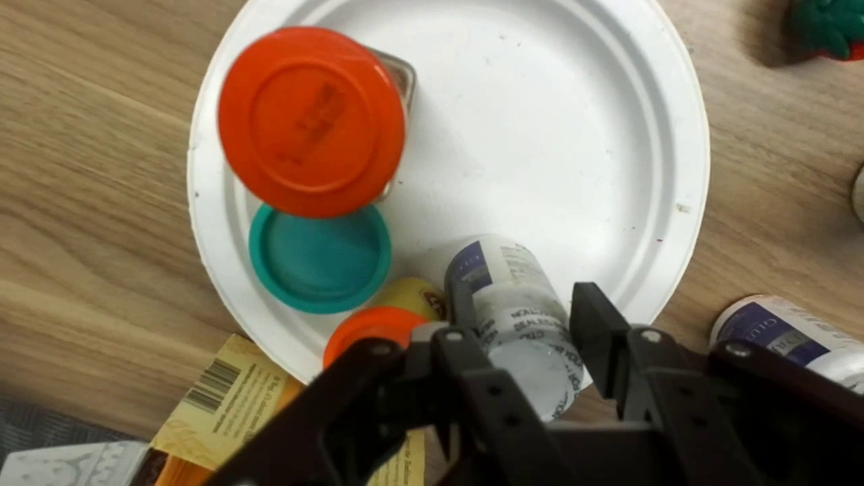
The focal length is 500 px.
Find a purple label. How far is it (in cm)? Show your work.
Location: (754, 326)
Edge pixels: (728, 319), (825, 347)
Apparent size = sqrt((825 - 728)^2 + (347 - 319)^2) = 101 px
True size: about 4.4 cm
Depth = focal length * true size / apparent size = 500 * 4.4 / 101 = 21.8 cm
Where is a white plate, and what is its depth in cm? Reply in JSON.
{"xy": [556, 156], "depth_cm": 22.3}
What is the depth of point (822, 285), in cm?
24.6
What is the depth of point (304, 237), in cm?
17.6
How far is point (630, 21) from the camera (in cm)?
18.9
